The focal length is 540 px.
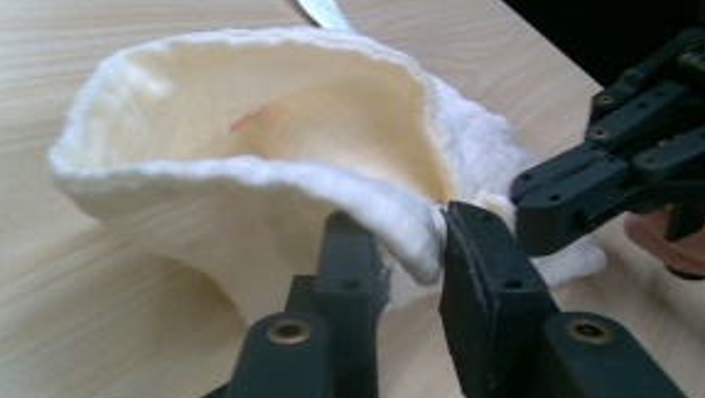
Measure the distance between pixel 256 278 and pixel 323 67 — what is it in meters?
0.060

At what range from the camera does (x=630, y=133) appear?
0.185 metres

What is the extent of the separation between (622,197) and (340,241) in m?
0.122

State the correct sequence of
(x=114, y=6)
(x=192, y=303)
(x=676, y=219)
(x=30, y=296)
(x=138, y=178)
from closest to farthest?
(x=138, y=178)
(x=30, y=296)
(x=192, y=303)
(x=676, y=219)
(x=114, y=6)

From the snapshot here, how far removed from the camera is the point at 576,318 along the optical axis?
71 millimetres

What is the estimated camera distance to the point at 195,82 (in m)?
0.138

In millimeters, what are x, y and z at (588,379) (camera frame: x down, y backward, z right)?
(21, -60, 27)

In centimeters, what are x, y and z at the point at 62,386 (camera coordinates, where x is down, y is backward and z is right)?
(4.5, -12.5, -6.9)

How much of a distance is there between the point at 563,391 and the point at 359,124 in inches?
4.05

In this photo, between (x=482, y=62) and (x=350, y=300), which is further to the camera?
(x=482, y=62)

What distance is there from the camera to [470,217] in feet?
0.321

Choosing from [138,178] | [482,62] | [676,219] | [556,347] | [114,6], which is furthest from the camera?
[482,62]

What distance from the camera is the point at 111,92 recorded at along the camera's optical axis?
0.395 ft

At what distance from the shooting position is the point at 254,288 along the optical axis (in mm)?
131

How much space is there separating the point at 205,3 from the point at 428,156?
0.172 meters

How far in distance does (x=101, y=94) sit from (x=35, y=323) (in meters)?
0.060

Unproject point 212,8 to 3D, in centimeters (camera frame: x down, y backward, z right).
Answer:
(-9.4, -26.7, -6.9)

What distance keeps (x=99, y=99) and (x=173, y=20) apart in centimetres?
14.1

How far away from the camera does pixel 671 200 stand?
0.175 m

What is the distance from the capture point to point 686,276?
0.254m

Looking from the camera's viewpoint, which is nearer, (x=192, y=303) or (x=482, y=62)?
(x=192, y=303)

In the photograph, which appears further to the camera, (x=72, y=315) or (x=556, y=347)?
(x=72, y=315)

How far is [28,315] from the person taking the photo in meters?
0.132
